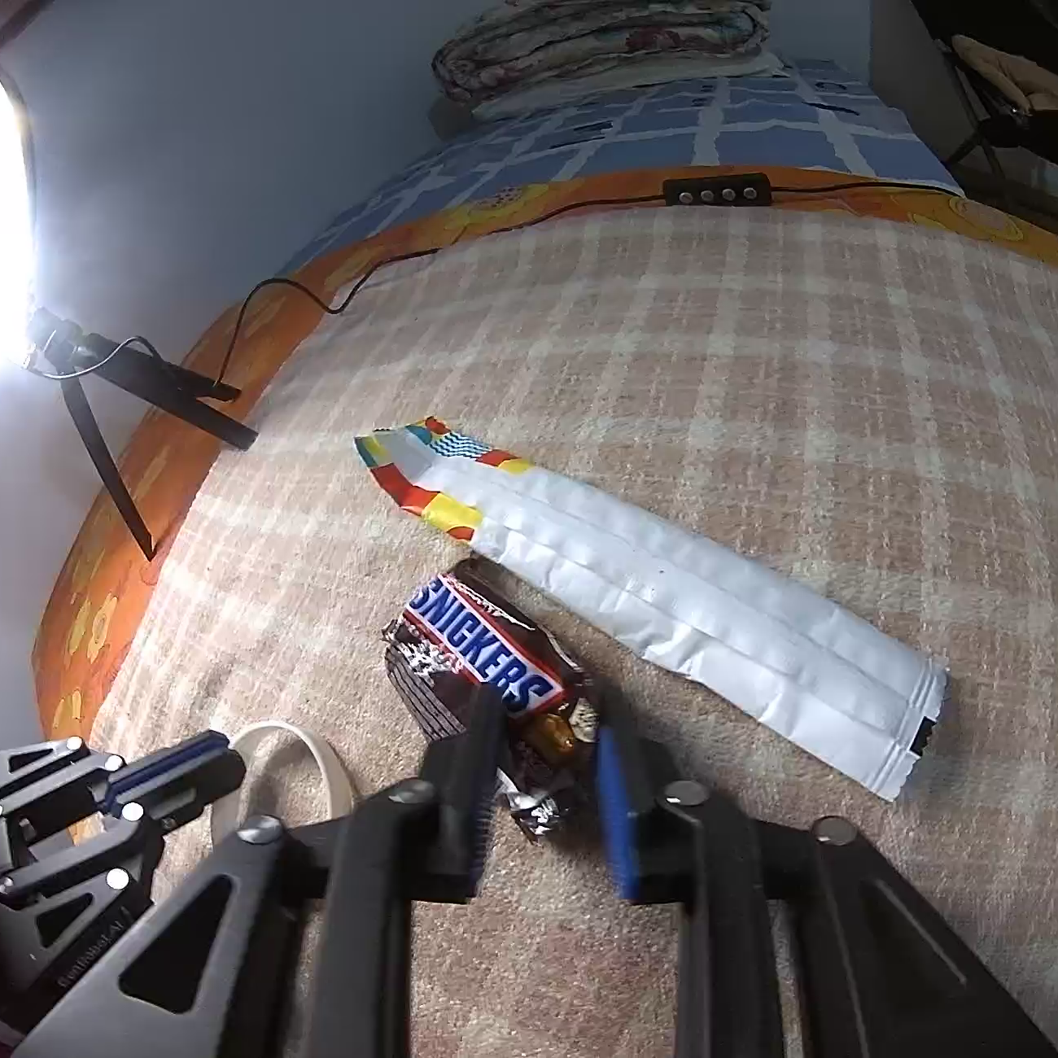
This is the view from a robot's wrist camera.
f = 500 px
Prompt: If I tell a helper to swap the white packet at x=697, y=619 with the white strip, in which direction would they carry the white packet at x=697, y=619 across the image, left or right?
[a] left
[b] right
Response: [a]

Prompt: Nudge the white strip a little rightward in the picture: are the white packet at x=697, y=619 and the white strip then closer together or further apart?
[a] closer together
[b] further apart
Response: [a]

